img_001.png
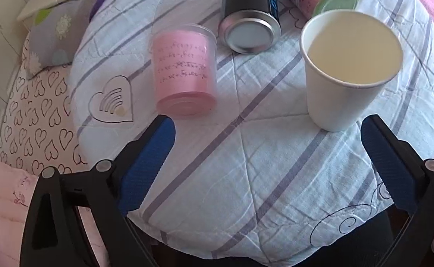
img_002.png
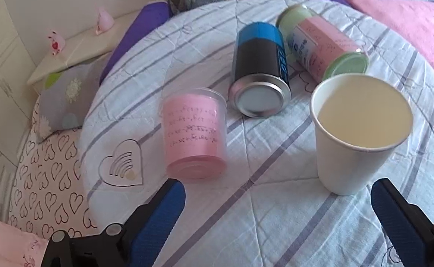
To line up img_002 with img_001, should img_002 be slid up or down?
Up.

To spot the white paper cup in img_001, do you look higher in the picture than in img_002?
Yes.

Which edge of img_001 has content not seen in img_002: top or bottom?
Bottom.

